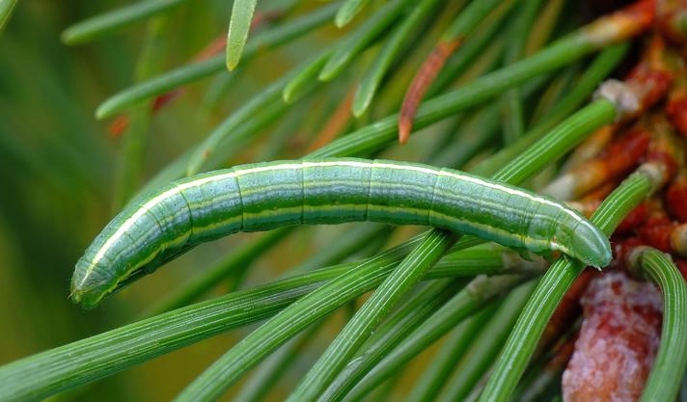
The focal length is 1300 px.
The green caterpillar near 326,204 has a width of 3mm.
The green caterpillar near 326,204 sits 71mm from the camera.
